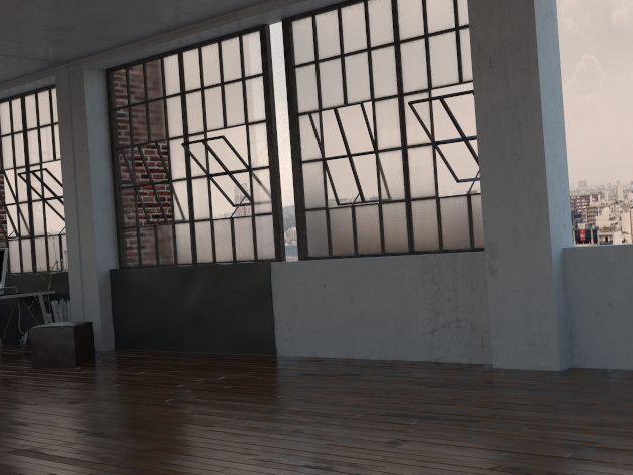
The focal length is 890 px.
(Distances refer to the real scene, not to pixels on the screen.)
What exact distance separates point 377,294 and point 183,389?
6.06ft

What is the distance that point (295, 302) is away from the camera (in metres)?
8.30

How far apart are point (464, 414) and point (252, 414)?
53.8 inches

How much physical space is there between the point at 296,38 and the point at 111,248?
3457 millimetres

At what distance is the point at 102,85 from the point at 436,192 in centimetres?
466

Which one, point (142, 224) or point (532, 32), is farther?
point (142, 224)

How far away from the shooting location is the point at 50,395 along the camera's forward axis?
23.3 feet

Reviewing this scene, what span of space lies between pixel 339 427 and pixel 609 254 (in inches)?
97.5

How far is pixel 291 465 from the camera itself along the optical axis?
428cm

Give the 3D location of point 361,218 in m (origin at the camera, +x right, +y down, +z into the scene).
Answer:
(0.40, -0.17, 7.91)

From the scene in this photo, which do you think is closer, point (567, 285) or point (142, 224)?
point (567, 285)

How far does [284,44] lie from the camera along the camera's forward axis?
27.5 feet

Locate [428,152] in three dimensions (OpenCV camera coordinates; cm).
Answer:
(94, -71, 740)

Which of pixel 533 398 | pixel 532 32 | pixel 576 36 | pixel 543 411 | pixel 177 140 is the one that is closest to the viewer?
pixel 543 411

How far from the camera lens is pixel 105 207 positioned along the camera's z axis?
10176mm

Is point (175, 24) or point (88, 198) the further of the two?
point (88, 198)

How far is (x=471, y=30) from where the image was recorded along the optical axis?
6.70 metres

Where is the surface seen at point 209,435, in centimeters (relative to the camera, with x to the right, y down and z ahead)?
(-60, 113, 512)

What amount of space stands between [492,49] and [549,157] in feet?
3.06

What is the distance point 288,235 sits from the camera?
42.2m

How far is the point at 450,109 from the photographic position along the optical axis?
6969mm

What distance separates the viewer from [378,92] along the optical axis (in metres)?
7.72

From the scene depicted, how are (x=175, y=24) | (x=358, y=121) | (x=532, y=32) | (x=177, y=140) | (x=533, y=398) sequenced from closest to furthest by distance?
(x=533, y=398) → (x=532, y=32) → (x=358, y=121) → (x=175, y=24) → (x=177, y=140)
